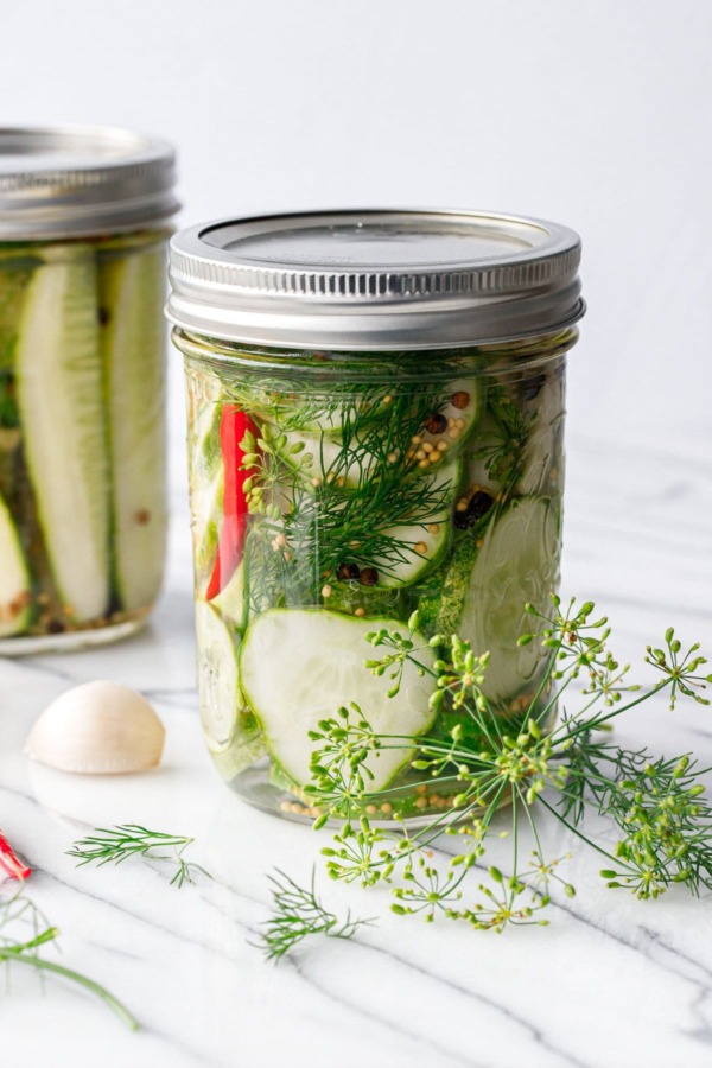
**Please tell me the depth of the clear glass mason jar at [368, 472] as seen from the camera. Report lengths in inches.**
About 18.7 in.

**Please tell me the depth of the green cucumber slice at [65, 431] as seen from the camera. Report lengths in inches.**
About 23.7 in.

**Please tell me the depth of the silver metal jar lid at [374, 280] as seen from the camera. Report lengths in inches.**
About 18.3 in.

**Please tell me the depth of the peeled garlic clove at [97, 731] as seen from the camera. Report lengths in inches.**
About 21.2 in.

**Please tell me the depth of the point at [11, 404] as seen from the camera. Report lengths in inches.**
About 23.4 in.

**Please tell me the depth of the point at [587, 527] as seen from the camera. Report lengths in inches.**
About 28.2 in.

